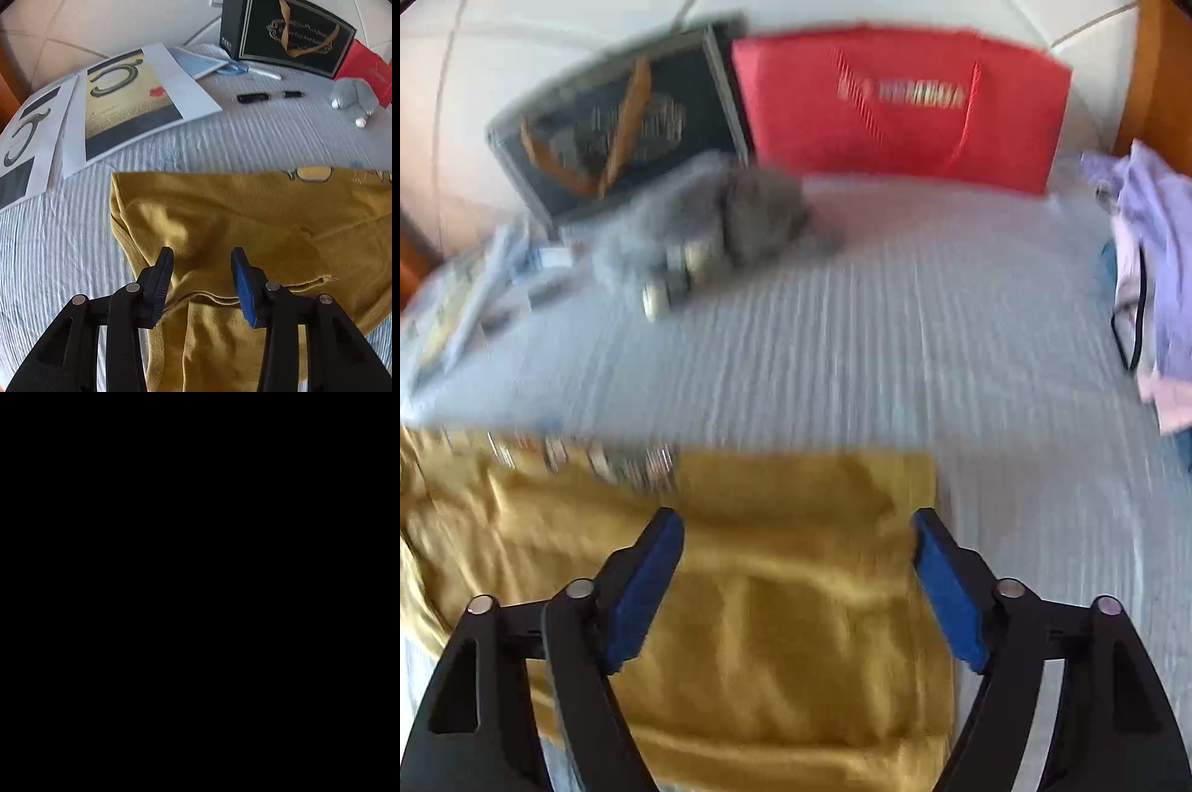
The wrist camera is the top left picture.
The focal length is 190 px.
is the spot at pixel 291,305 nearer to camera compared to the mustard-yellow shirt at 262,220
yes
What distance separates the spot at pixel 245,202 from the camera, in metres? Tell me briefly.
The z-distance from the camera to the spot at pixel 245,202 is 0.160 m.
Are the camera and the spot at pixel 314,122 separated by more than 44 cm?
no
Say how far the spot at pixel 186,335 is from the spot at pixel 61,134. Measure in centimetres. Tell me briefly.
Between the spot at pixel 186,335 and the spot at pixel 61,134, the distance is 30.3 cm.
